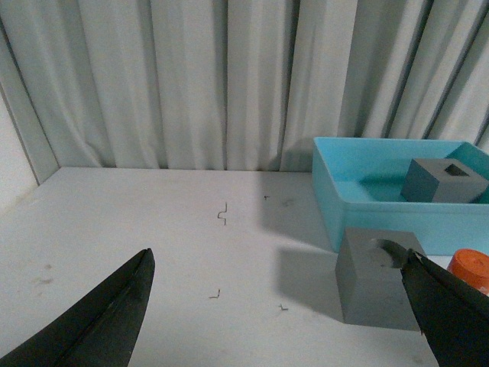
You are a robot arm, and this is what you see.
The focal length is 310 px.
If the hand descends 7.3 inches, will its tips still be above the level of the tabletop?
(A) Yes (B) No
(A) Yes

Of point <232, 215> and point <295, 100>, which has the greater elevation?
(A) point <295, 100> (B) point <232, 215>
(A) point <295, 100>

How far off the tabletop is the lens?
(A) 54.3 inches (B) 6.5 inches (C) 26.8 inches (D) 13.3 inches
(D) 13.3 inches

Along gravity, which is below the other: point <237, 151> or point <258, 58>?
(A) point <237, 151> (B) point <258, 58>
(A) point <237, 151>

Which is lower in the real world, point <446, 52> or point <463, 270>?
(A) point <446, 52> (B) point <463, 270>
(B) point <463, 270>

